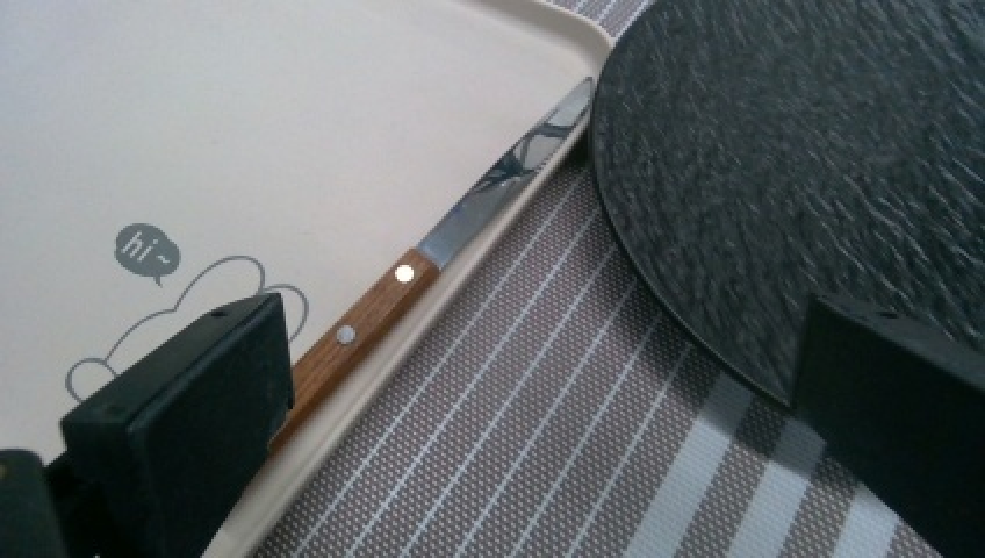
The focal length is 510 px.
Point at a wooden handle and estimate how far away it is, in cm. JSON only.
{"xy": [356, 331], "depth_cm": 16.0}
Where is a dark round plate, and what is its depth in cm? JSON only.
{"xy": [788, 112], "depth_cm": 18.4}
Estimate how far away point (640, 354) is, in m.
0.161
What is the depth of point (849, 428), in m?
0.080
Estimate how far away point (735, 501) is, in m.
0.141
